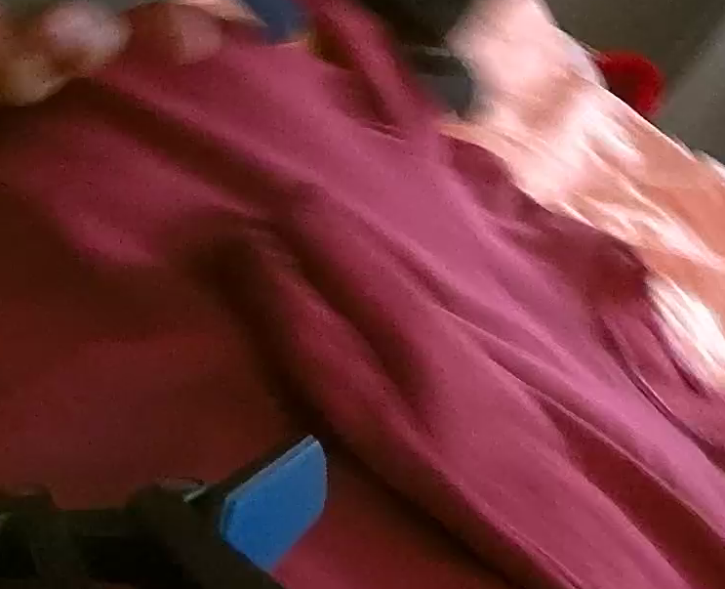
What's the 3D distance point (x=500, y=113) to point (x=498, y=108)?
1.5 centimeters
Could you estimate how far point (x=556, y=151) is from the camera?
52.4 centimeters
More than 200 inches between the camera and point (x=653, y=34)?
no
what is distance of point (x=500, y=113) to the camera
51.0 centimeters
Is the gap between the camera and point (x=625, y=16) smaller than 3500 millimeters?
yes
